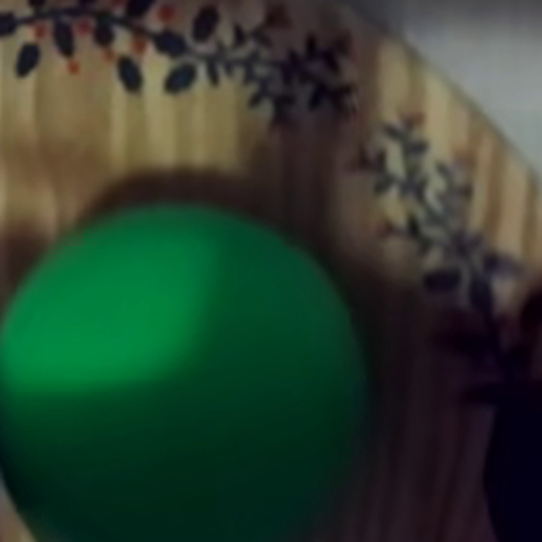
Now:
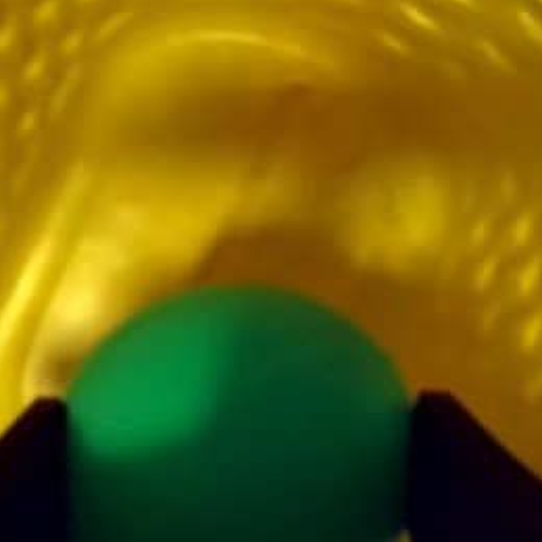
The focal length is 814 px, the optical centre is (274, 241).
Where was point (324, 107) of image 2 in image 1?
out of view
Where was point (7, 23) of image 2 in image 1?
out of view
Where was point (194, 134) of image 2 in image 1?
out of view
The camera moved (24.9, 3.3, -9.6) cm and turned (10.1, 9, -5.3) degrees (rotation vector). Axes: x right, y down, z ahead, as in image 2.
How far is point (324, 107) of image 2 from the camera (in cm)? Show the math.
In image 1: out of view, so can't triangulate
Estimated depth ≈ 25.7 cm
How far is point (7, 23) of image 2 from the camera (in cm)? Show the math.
In image 1: out of view, so can't triangulate
Estimated depth ≈ 20.0 cm
